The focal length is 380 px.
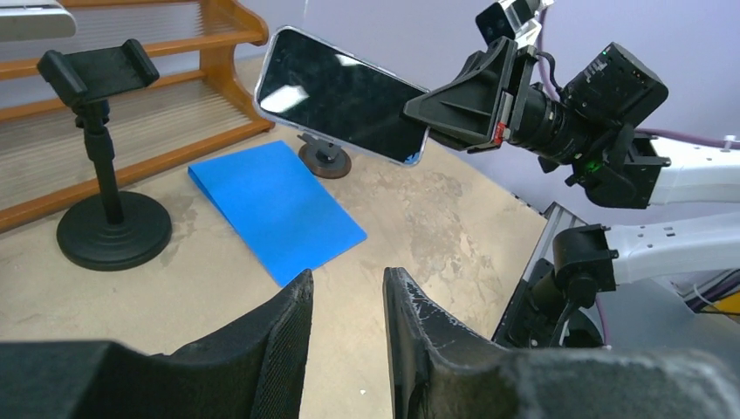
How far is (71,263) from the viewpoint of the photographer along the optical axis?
0.401 m

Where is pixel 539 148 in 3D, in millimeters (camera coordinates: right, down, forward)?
(169, -66, 385)

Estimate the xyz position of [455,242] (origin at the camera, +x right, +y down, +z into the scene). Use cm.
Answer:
(13.2, 4.8, 62.2)

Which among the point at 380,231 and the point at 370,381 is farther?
the point at 380,231

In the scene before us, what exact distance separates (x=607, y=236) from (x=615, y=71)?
22.6 centimetres

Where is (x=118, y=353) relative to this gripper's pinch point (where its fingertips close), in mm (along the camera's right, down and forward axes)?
(-18, -11, -111)

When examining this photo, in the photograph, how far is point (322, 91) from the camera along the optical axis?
305 mm

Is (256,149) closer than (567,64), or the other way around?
(256,149)

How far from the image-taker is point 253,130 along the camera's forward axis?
62.1 cm

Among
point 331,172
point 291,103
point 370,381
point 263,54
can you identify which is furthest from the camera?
point 263,54

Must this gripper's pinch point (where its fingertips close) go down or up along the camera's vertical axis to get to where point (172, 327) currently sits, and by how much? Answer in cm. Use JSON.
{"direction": "down", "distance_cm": 9.5}

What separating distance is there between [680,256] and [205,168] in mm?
612

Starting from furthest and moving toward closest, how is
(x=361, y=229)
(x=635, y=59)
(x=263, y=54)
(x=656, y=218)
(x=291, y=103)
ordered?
(x=263, y=54), (x=656, y=218), (x=361, y=229), (x=635, y=59), (x=291, y=103)

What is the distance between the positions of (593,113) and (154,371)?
40.4cm

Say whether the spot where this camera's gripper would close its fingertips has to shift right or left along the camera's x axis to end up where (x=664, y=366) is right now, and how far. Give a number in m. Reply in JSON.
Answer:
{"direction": "right", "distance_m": 0.034}

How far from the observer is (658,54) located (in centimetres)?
58.3

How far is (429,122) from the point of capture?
0.331 metres

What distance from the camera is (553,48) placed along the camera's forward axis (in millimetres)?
660

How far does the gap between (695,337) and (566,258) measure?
15.05 inches

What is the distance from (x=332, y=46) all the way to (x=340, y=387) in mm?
341

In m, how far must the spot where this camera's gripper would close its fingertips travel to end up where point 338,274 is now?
0.363

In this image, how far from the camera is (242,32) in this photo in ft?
1.789

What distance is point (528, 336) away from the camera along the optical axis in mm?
521

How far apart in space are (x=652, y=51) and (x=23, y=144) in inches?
35.92

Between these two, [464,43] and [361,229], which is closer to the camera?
[361,229]

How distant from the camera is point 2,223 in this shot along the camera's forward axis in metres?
0.389

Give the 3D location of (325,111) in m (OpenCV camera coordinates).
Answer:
(-0.041, -0.083, 0.307)
